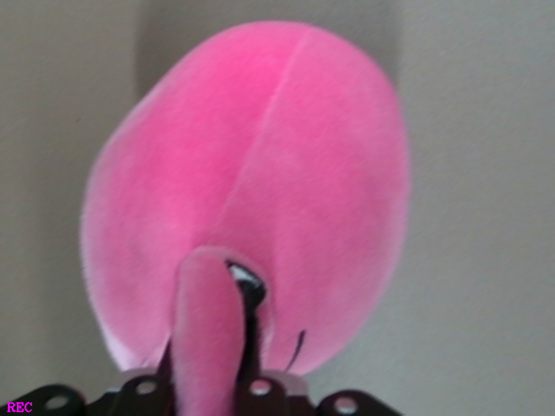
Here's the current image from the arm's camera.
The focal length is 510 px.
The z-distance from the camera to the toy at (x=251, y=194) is 6.4 in.
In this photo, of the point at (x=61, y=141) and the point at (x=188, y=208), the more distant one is the point at (x=61, y=141).
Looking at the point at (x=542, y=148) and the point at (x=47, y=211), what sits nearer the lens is the point at (x=542, y=148).
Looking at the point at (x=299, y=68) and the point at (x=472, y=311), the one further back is the point at (x=472, y=311).
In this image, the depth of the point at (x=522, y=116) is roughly 10.8 in.
